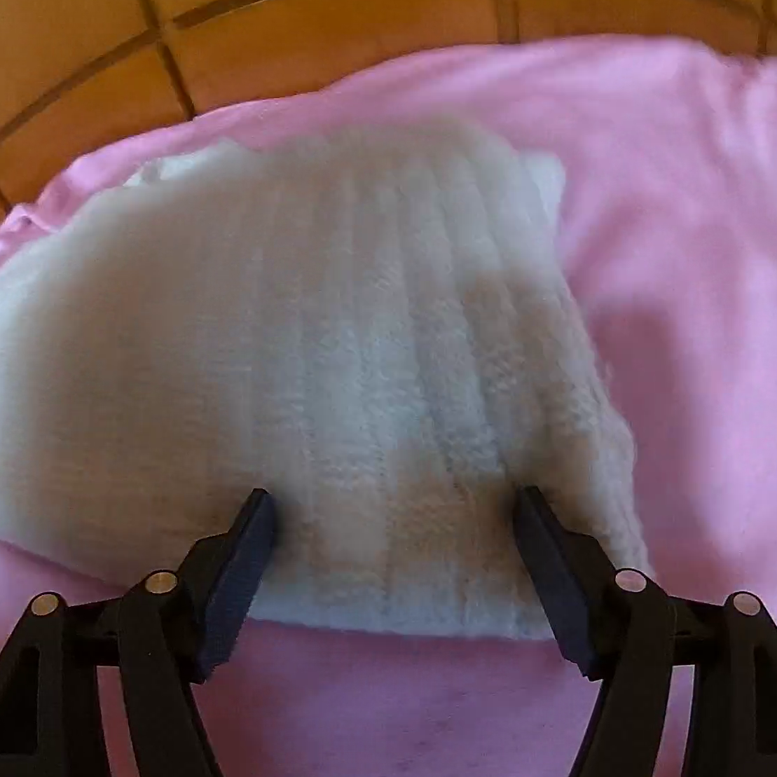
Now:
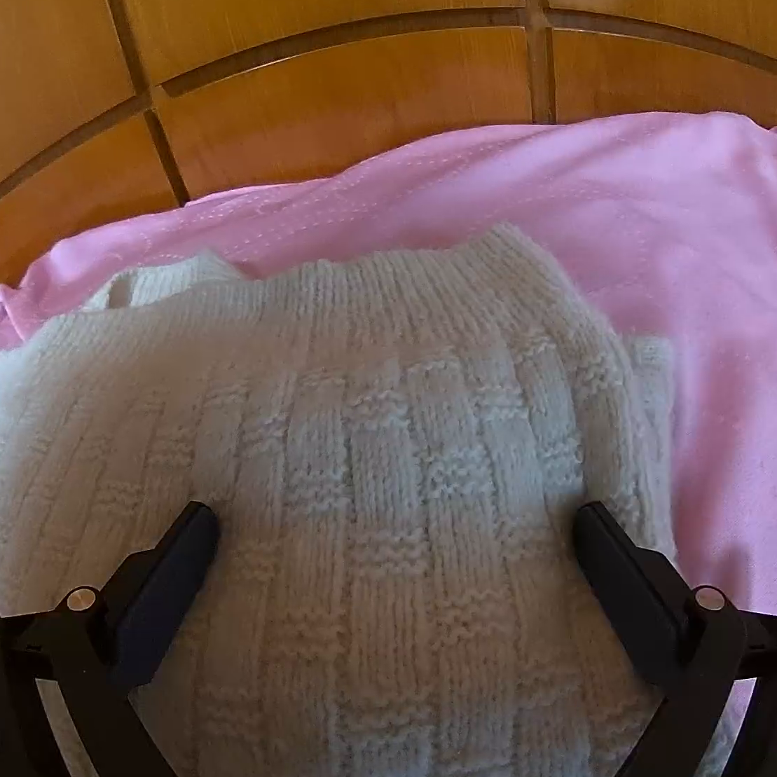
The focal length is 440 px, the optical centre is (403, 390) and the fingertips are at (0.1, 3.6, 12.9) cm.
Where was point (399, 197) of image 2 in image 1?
[379, 104]
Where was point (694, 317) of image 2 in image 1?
[616, 191]
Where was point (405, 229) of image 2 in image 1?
[384, 124]
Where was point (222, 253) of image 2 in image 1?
[237, 140]
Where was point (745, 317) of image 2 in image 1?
[659, 192]
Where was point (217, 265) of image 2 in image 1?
[236, 148]
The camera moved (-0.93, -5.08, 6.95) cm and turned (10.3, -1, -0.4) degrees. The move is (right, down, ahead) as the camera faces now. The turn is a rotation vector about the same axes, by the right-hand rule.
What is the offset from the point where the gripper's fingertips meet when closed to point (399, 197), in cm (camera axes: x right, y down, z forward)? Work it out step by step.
Match in image 1: (379, 104)
Lens distortion: too large to triangulate
Depth ≈ 27.1 cm
Right of the camera ≈ -0.2 cm
Down from the camera ≈ -12.7 cm
From the fingertips = (right, down, depth) - fingertips = (-0.2, -12.7, 27.1) - (0.1, 3.6, 12.9) = (-0.3, -16.3, 14.2) cm
Would closing now pinch that exact spot? no
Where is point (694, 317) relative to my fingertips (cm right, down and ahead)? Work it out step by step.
Match in image 1: (616, 191)
Lens distortion: too large to triangulate
Depth ≈ 17.4 cm
Right of the camera ≈ 14.0 cm
Down from the camera ≈ -3.5 cm
From the fingertips = (right, down, depth) - fingertips = (14.0, -3.5, 17.4) - (0.1, 3.6, 12.9) = (13.9, -7.1, 4.5) cm
Would closing now pinch that exact spot? no
